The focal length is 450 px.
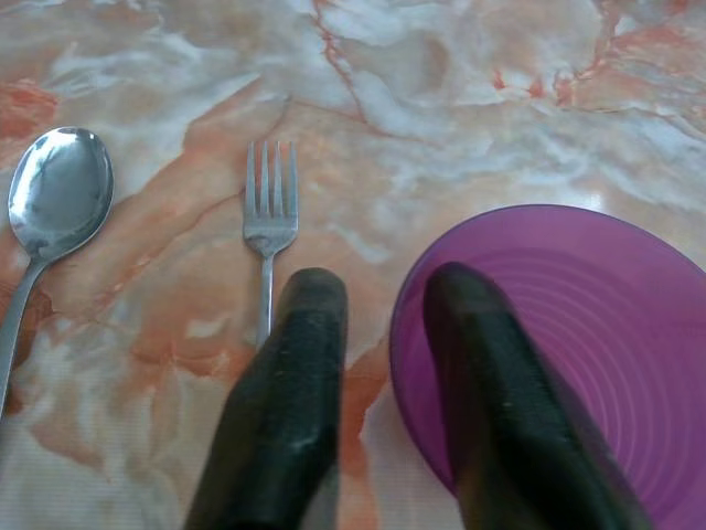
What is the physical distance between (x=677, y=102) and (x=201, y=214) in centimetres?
29.4

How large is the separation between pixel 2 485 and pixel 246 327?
9.0 cm

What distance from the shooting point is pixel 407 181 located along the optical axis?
8.80 inches

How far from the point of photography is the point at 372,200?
0.706 feet

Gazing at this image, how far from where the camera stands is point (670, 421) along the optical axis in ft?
0.381

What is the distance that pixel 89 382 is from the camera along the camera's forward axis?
161 mm

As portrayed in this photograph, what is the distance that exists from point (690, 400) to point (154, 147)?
233 millimetres

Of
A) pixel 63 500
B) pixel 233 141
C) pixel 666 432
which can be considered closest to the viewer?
pixel 666 432

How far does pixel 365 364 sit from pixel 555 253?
3.24 inches

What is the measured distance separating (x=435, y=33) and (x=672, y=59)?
165 mm

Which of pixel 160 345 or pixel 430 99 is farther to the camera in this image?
pixel 430 99

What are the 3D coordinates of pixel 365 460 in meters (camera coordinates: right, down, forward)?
(0.003, 0.068, 0.157)

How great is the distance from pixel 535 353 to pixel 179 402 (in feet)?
0.438

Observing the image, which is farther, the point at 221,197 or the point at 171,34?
the point at 171,34

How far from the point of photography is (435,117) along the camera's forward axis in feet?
0.819

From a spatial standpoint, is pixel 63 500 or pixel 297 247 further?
pixel 297 247

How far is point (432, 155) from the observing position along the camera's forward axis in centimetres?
23.5

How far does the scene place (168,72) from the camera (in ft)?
0.816

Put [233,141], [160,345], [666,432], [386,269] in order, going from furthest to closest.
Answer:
1. [233,141]
2. [386,269]
3. [160,345]
4. [666,432]

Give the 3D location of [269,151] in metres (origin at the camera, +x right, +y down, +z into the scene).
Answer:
(-0.044, -0.058, 0.224)

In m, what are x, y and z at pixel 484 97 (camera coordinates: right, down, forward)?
(0.075, -0.100, 0.263)

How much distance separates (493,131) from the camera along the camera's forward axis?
0.815ft

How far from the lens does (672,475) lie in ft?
0.357
